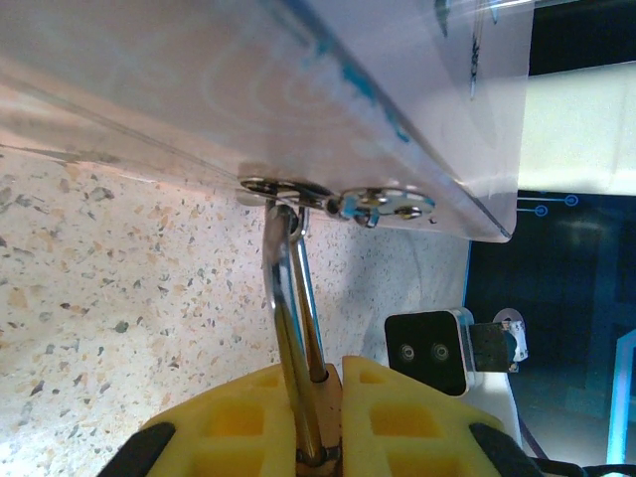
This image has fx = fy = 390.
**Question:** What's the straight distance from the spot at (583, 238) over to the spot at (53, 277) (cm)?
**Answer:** Somewhere around 66.6cm.

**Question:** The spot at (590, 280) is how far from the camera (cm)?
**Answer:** 56.2cm.

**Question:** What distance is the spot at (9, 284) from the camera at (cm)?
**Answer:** Close to 8.2cm.

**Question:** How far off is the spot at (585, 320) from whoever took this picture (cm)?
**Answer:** The camera is 55.9cm from the spot at (585, 320).

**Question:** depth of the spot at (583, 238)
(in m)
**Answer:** 0.572m from the camera.

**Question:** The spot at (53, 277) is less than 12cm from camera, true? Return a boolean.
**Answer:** True

